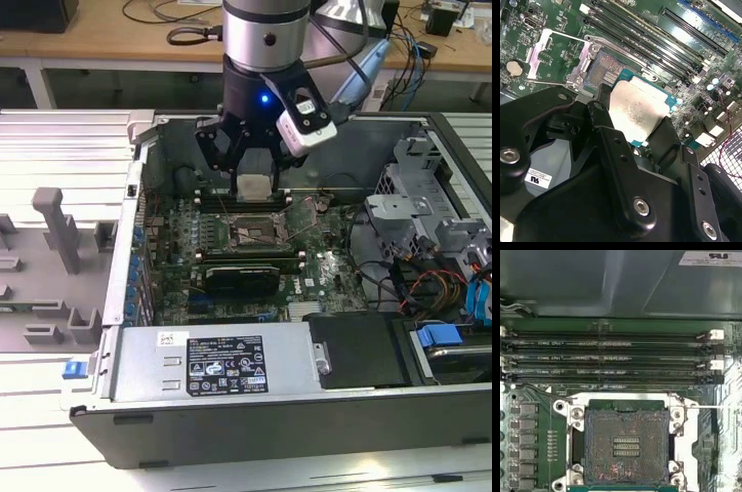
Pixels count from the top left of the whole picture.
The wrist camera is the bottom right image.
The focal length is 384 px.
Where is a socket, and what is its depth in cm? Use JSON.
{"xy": [624, 442], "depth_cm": 26.9}
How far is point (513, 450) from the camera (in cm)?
26.8
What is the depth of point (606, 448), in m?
0.269
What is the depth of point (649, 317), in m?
0.276
